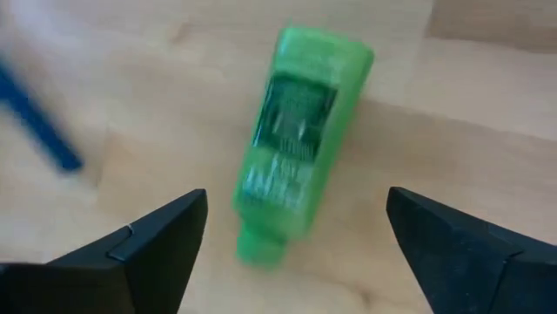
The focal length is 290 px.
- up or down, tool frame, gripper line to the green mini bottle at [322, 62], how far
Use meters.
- Up by 0.05 m
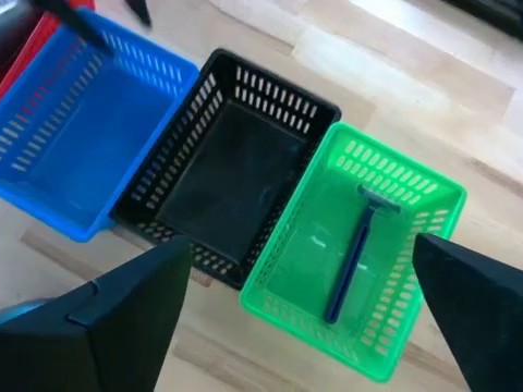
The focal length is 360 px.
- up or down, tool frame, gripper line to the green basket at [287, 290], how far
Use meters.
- Down by 0.12 m
